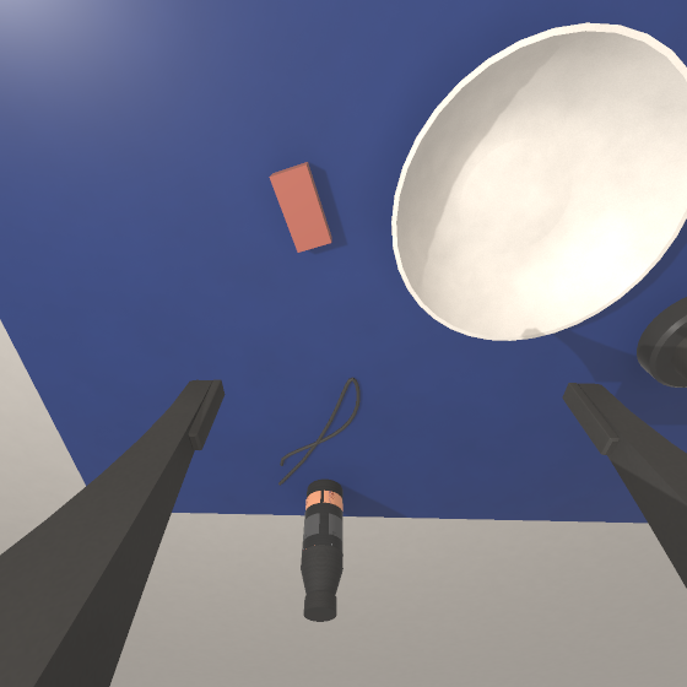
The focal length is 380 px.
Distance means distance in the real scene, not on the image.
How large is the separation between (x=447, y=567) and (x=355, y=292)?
2120 millimetres

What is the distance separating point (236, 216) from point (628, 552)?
2.498 metres

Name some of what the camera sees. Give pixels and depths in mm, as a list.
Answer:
- bowl (545, 183): 259 mm
- bottle (323, 550): 369 mm
- block (301, 206): 257 mm

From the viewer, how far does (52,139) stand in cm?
24.5

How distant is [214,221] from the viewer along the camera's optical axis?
0.275 meters

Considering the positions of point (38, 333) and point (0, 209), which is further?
point (38, 333)

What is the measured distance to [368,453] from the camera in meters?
0.414

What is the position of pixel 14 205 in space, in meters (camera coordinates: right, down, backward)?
(-0.233, -0.097, -0.268)

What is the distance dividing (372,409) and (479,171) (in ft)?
0.747

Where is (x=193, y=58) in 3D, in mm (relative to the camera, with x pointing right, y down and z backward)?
(-88, -168, -223)

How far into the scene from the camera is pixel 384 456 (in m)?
0.417

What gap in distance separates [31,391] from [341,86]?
154.1 cm

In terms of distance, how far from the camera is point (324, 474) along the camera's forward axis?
43.2 cm

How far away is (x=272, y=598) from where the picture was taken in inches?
84.36

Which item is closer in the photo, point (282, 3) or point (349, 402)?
point (282, 3)

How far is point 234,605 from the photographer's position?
2.189 metres

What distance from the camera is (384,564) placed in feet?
6.401

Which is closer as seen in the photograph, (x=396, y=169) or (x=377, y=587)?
(x=396, y=169)
